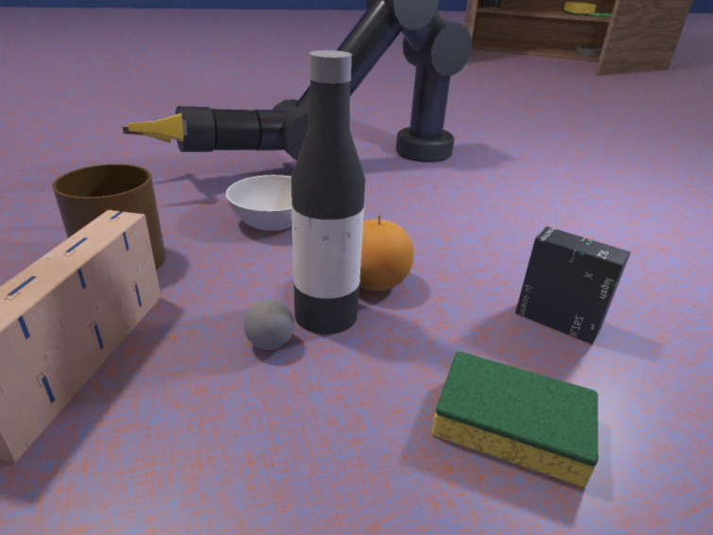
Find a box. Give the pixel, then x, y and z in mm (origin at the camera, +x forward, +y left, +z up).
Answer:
[570, 283], at (445, -189, -14)

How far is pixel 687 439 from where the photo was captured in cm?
37.0

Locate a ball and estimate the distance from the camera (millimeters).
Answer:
[269,324], 405 millimeters

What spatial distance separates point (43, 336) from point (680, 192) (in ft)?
2.816

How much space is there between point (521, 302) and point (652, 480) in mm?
186

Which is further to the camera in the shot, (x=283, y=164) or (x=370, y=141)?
(x=370, y=141)

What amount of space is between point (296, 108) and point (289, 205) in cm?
16.9

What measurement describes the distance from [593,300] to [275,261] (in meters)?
0.320

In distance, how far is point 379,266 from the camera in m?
0.473

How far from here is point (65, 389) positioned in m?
0.364

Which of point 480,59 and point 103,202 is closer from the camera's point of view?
point 103,202

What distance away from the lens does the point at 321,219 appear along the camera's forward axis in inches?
15.39

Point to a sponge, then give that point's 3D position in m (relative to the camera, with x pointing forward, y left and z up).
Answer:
(520, 417), at (0.343, -0.112, -0.102)

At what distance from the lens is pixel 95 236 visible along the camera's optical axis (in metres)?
0.401

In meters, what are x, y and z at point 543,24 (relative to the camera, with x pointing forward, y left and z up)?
(1.974, -0.728, 0.951)

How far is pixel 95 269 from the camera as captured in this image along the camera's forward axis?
38.1 centimetres

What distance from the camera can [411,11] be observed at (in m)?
0.707

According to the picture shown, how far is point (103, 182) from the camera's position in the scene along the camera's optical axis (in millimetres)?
532

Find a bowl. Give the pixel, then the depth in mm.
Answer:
(263, 198), 659 mm

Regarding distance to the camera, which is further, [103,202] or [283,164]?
[283,164]

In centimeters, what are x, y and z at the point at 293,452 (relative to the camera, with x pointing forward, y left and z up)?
(34.2, 4.3, -12.7)
